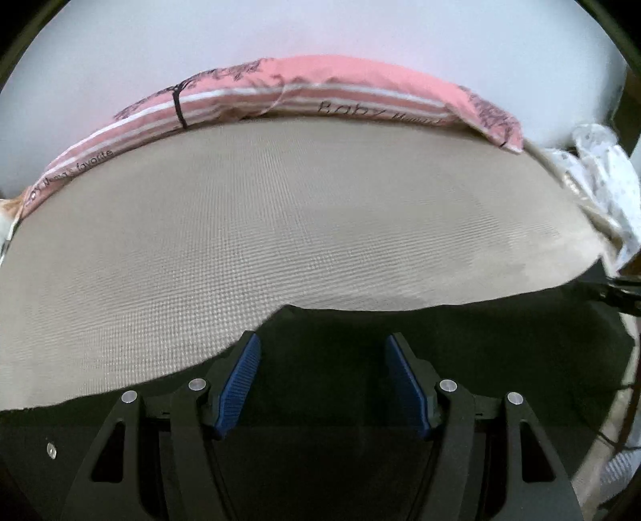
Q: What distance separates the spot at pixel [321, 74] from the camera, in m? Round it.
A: 0.24m.
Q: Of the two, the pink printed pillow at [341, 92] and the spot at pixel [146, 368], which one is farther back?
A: The pink printed pillow at [341, 92].
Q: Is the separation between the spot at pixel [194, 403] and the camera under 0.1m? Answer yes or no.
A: Yes.
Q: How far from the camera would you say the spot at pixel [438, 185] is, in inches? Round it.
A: 10in.
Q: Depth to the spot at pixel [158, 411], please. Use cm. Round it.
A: 6cm.
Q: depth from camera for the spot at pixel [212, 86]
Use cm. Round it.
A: 22cm.
